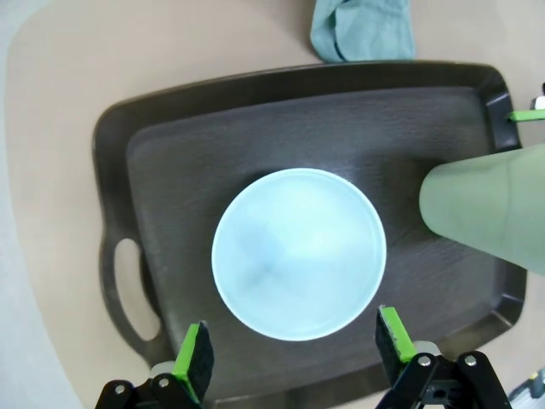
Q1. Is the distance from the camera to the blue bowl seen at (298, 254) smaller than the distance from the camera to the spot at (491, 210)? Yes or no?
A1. No

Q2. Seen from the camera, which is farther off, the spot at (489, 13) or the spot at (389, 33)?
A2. The spot at (489, 13), I'd say.

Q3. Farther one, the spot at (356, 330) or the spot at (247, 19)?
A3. The spot at (356, 330) is more distant.

